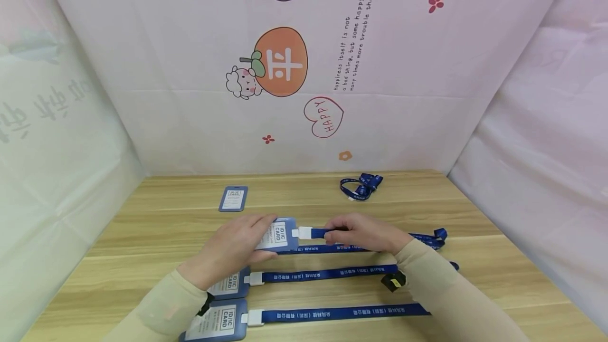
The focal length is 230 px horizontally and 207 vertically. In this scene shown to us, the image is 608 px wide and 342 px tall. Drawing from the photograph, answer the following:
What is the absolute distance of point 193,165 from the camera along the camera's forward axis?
705 mm

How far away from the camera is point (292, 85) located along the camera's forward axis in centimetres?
55.8

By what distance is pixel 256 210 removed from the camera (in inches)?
24.97

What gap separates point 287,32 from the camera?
479 mm

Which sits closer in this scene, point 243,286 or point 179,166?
point 243,286

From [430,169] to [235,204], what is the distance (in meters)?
0.684

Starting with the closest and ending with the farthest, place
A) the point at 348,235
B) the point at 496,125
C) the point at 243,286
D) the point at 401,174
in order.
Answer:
the point at 348,235
the point at 243,286
the point at 496,125
the point at 401,174

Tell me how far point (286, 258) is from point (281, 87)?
44.9cm

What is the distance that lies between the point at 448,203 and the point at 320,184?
390 millimetres

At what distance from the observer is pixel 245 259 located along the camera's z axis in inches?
14.33

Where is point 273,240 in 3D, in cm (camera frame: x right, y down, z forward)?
(-4.7, 14.6, 42.4)

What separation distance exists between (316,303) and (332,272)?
7.9cm

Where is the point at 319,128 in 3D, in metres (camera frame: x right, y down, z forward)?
(0.063, -0.137, 0.653)

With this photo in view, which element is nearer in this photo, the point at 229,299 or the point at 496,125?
the point at 229,299

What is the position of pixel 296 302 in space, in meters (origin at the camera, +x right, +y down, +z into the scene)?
(-0.003, 0.275, 0.423)

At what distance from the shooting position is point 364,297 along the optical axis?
43.5cm

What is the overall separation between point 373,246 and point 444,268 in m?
0.101

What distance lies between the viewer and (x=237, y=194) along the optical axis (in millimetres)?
671

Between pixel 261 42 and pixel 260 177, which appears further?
pixel 260 177

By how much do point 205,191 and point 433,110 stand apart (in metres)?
0.716

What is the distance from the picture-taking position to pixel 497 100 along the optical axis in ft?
2.031

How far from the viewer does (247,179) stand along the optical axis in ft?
2.405

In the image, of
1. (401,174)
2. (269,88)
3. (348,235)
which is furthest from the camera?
(401,174)
